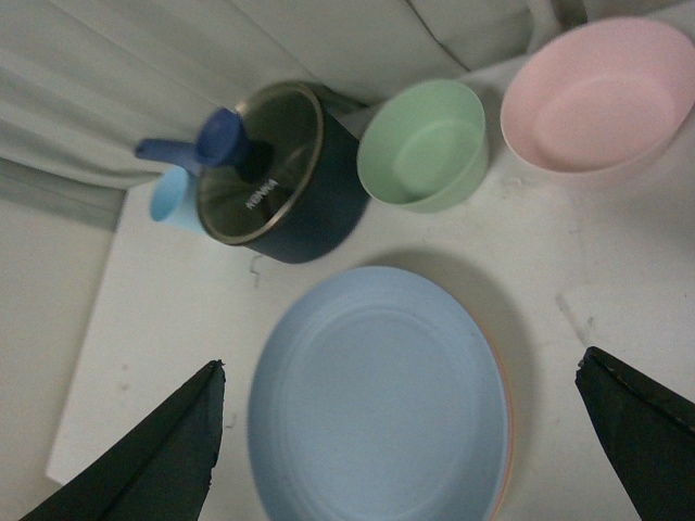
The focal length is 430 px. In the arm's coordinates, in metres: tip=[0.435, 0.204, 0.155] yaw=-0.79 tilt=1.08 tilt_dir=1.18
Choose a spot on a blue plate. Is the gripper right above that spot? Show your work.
Blue plate: pixel (380, 403)
Going straight down, the gripper lands at: (572, 426)
Error right in the picture ≈ -0.136 m
Error up in the picture ≈ 0.022 m
Picture right, in the arm's axes = (cos(yaw), sin(yaw)) = (cos(-0.79), sin(-0.79)) = (0.704, -0.710)
Picture up, in the arm's axes = (-sin(yaw), cos(yaw)) = (0.710, 0.704)
Move = error right × picture right + error up × picture up = -0.136 × (0.704, -0.710) + 0.022 × (0.710, 0.704) = (-0.080, 0.112) m
New position = tip + move = (0.435, 0.204) + (-0.080, 0.112) = (0.355, 0.316) m
Distance to move = √((-0.080)² + 0.112²) = 0.138 m
Lined up (within 0.02 m)? 0.138 ≥ 0.02, so no
